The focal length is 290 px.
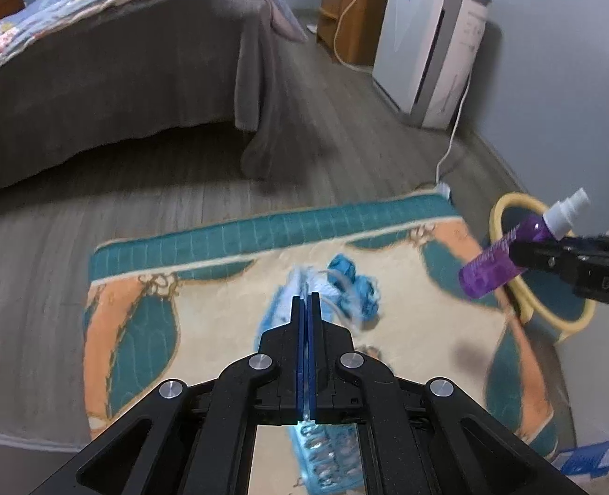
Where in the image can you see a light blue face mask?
[288, 304]

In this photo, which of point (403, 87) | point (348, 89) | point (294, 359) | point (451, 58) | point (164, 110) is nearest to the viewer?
point (294, 359)

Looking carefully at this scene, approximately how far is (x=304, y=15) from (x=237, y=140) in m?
2.36

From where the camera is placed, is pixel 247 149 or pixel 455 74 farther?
pixel 455 74

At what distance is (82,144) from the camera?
0.57 meters

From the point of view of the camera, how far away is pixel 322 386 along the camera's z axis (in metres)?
0.07

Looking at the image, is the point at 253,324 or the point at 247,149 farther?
the point at 247,149

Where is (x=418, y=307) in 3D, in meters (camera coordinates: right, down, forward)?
(0.129, 0.069, 0.307)

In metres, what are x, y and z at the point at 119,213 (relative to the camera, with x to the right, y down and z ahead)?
(-0.477, -0.082, 0.627)

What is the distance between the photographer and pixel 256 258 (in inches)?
12.57

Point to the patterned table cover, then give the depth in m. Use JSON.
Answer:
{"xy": [213, 322], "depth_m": 0.279}

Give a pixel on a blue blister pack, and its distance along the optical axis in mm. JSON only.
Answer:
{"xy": [325, 458], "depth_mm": 202}

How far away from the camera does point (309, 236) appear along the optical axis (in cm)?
34.0

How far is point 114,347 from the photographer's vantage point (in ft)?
0.79

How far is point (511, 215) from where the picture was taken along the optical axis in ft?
1.35

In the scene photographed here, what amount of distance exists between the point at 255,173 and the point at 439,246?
1.711 feet

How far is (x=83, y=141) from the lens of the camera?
0.57 metres

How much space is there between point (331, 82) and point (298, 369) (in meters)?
1.33

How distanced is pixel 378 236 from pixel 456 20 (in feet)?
2.85

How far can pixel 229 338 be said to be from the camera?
273mm
